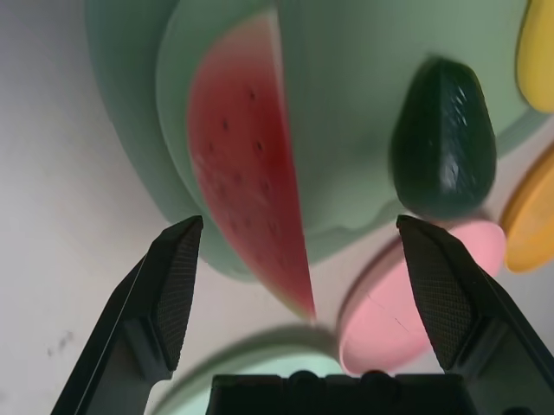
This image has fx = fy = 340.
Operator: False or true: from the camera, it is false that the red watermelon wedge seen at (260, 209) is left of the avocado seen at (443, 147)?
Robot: false
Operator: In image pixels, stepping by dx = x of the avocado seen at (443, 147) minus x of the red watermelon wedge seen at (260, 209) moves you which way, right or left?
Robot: right
